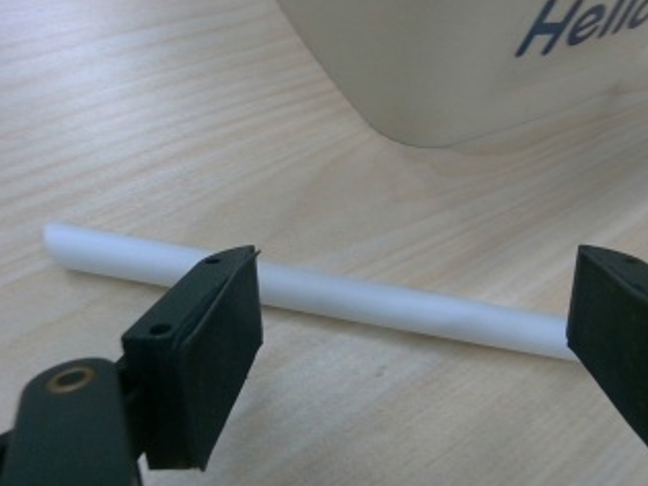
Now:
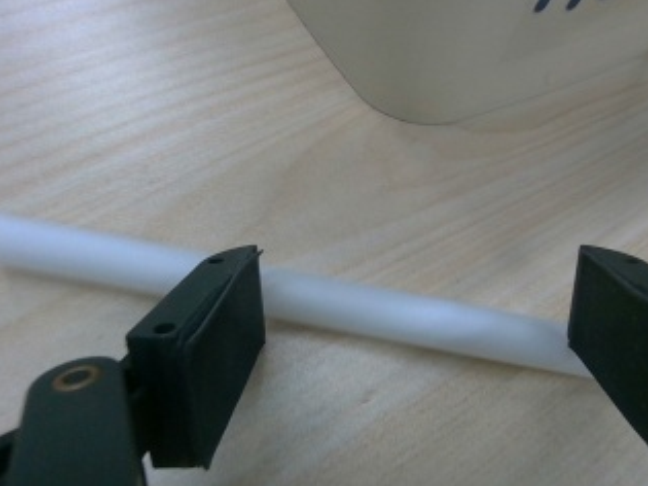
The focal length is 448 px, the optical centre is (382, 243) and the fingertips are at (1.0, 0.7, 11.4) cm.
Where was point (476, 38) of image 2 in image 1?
[468, 75]
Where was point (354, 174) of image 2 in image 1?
[365, 188]
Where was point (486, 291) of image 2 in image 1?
[478, 286]
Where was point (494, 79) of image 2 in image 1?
[483, 109]
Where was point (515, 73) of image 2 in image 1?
[500, 104]
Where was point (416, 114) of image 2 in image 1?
[416, 138]
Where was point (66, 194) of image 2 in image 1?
[120, 202]
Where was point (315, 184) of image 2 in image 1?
[332, 196]
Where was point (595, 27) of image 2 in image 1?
[568, 68]
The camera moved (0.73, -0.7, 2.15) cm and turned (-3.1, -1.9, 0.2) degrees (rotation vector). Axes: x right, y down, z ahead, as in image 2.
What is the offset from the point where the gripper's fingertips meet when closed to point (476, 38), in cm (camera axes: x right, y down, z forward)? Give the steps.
In image 1: (468, 75)
Lens distortion: small
Without the rotation = (468, 75) rotated by (3.1, 1.9, -0.2) degrees = (485, 45)
Parallax in x = 485 − 476 = 9 px, too small to triangulate
Depth ≈ 12.1 cm
Right of the camera = (x − centre x) × depth / focal length = (476 − 382) × 12.1 / 448 = 2.5 cm
Down from the camera = (y − centre y) × depth / focal length = (38 − 243) × 12.1 / 448 = -5.5 cm
Offset = (right, down, depth) − fingertips = (2.5, -5.5, 12.1) − (1.0, 0.7, 11.4) = (1.5, -6.2, 0.7) cm
Is that point where the fingertips would close? no
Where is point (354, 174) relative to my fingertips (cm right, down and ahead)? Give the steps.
In image 1: (365, 188)
Lens distortion: small
Without the rotation = (365, 188) rotated by (3.1, 1.9, -0.2) degrees = (380, 163)
Parallax in x = 380 − 354 = 26 px
Pixels from centre = 380 − 382 = -2 px
Depth = (focal length × move right − pixels from centre × move ahead) / parallax = (448 × 0.73 − (-2) × 2.15) / 26 = (327.04 − (-4.3)) / 26 = 331.34 / 26 = 12.7 cm
Right of the camera = (x − centre x) × depth / focal length = (354 − 382) × 12.7 / 448 = -0.8 cm
Down from the camera = (y − centre y) × depth / focal length = (174 − 243) × 12.7 / 448 = -2.0 cm
Offset = (right, down, depth) − fingertips = (-0.8, -2.0, 12.7) − (1.0, 0.7, 11.4) = (-1.8, -2.7, 1.3) cm
Is that point where the fingertips would close? no
